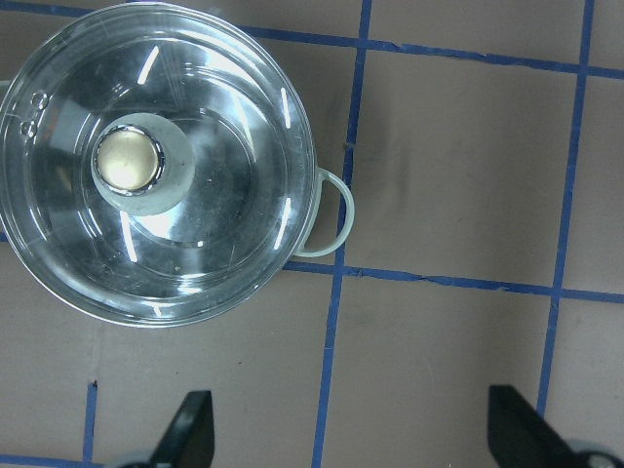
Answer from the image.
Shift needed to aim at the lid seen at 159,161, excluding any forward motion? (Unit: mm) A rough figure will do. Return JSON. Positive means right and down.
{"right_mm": -110, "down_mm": -92}
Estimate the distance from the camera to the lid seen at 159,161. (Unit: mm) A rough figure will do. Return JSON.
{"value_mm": 283}
